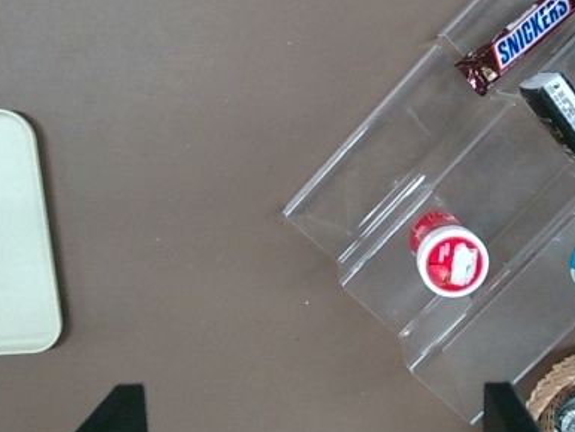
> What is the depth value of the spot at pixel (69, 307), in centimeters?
65.6 cm.
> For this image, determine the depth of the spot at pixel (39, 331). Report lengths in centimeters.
66.3 cm.
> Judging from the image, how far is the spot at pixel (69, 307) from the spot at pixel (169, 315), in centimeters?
10.4 cm.
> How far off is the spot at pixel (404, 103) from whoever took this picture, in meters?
0.564 m.
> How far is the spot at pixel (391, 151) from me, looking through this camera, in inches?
22.7 in.
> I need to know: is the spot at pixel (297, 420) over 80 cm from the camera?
No.
